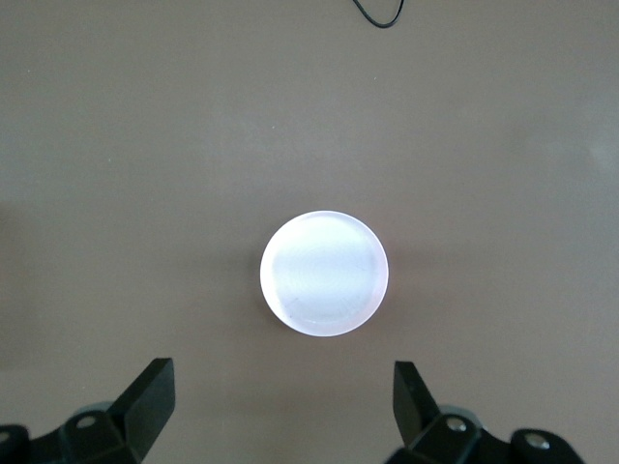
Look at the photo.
- Looking at the image, does the pink plate at pixel (x=324, y=275) sit to the right of the end effector? Return a boolean.
- True
- how far is the pink plate at pixel (x=324, y=275) in front of gripper along the direction its pointing
Tell me briefly.
- 38.3 centimetres ahead.
